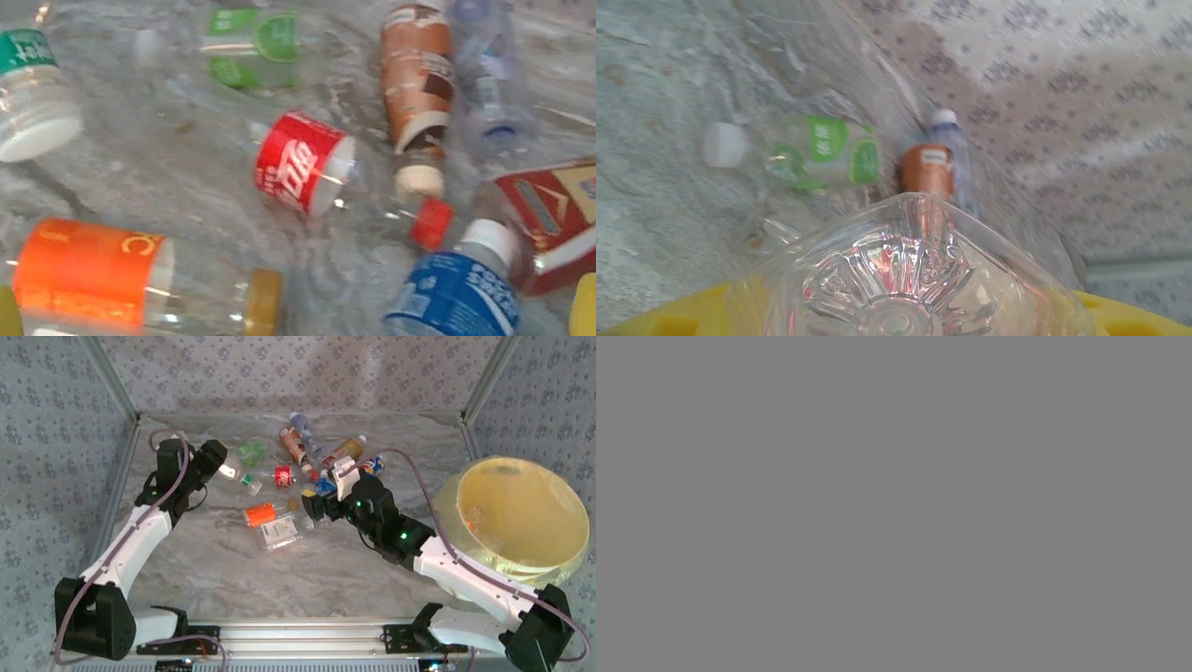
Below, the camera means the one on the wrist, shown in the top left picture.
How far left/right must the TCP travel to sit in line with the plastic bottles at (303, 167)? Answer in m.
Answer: right 0.008 metres
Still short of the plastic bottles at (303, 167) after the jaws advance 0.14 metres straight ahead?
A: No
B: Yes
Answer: B: Yes
